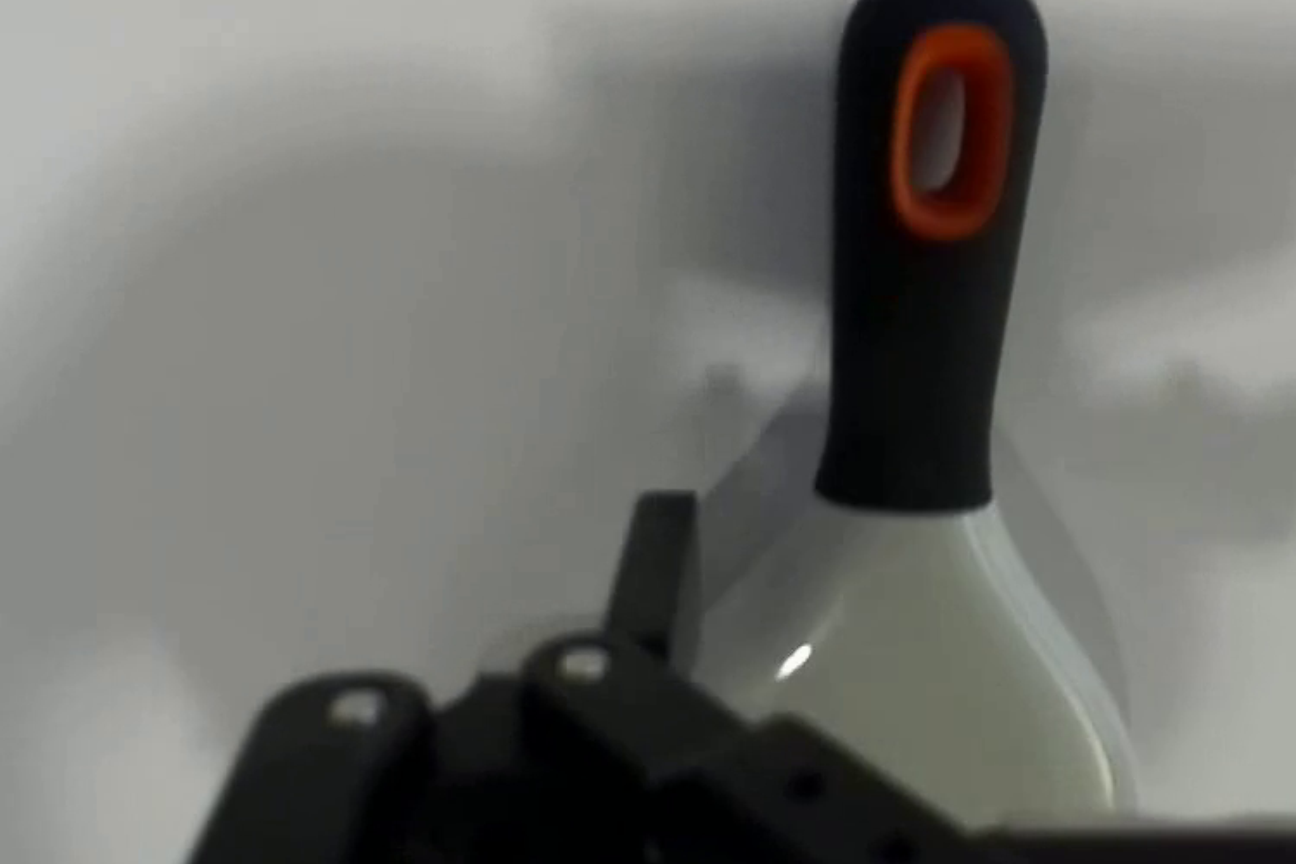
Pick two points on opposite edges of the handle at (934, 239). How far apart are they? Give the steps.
Real size ≈ 3.2 cm
Endpoints: (834, 226), (1016, 250)
Size in the image = sqrt((1016 - 834)^2 + (250 - 226)^2) = 184 px
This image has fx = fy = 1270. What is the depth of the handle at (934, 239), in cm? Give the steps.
Distance = focal length * real size / size in the image = 1270 * 3.2 / 184 = 22.1 cm
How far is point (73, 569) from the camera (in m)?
0.277
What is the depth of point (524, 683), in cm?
11.2
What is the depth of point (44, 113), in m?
0.234
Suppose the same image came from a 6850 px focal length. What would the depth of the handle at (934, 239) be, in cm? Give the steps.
Distance = focal length * real size / size in the image = 6850 * 3.2 / 184 = 119.1 cm
